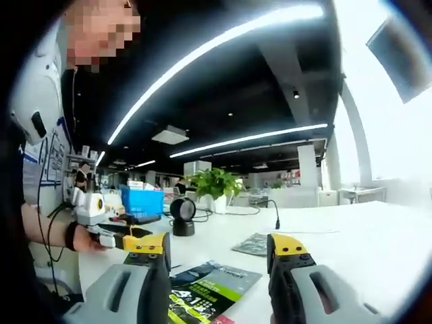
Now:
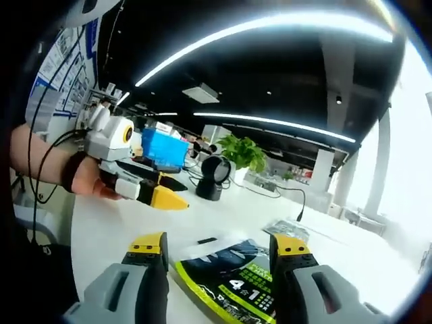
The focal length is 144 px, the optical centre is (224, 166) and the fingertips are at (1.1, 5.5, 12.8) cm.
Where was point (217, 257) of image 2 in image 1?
[176, 278]
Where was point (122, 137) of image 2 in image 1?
[96, 207]
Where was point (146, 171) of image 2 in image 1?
[120, 226]
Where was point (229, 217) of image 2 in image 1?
[198, 246]
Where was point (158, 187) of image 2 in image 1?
[125, 236]
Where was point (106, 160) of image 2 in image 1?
[90, 225]
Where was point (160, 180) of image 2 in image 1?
[131, 231]
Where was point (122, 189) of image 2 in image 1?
[104, 242]
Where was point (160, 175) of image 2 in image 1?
[130, 227]
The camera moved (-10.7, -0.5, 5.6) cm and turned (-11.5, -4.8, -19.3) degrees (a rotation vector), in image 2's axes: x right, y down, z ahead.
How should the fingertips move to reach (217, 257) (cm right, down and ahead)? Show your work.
In image 1: (176, 278)
Lens distortion: too large to triangulate
Depth ≈ 15.7 cm
Right of the camera ≈ -0.9 cm
Down from the camera ≈ 11.7 cm
From the fingertips = (right, down, depth) − fingertips = (-0.9, 11.7, 15.7) − (1.1, 5.5, 12.8) = (-2.0, 6.2, 2.9) cm
Is that point where the fingertips would close? no
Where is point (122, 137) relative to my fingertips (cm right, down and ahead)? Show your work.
In image 1: (96, 207)
Lens distortion: too large to triangulate
Depth ≈ 16.8 cm
Right of the camera ≈ -15.0 cm
Down from the camera ≈ -4.3 cm
From the fingertips = (right, down, depth) − fingertips = (-15.0, -4.3, 16.8) − (1.1, 5.5, 12.8) = (-16.1, -9.8, 4.0) cm
Is that point where the fingertips would close? no
